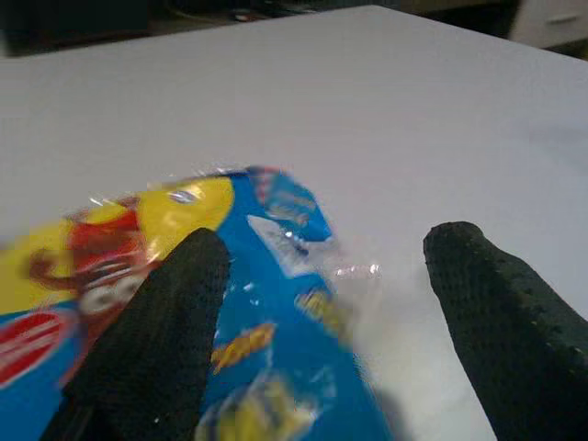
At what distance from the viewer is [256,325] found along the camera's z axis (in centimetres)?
13.2

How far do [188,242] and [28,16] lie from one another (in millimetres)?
1088

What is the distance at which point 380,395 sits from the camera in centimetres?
13.0

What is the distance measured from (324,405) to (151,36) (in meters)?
1.04

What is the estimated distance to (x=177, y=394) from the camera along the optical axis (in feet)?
0.22

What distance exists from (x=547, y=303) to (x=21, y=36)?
1.11 m

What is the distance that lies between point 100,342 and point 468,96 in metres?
0.38

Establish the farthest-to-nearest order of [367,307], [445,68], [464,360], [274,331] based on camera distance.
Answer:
[445,68] > [367,307] > [274,331] > [464,360]

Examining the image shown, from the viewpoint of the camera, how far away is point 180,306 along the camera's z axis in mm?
69

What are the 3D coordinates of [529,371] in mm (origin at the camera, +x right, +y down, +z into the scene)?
(40, 26, 63)

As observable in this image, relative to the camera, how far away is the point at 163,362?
6.2 centimetres

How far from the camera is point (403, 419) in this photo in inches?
4.87

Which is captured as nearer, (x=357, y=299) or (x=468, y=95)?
(x=357, y=299)

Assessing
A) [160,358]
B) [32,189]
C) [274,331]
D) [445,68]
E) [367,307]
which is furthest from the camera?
[445,68]

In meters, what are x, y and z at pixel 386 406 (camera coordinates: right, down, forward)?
(0.031, 0.064, 0.129)

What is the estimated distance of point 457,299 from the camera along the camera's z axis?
87 millimetres

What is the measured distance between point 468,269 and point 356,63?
1.322 feet

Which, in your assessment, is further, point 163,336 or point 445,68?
point 445,68

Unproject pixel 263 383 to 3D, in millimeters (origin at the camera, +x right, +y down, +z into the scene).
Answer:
(-10, 52, 119)

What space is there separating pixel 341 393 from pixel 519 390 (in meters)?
0.07

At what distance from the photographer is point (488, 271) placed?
75 millimetres

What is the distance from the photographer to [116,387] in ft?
0.18

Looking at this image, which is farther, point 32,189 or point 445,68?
point 445,68
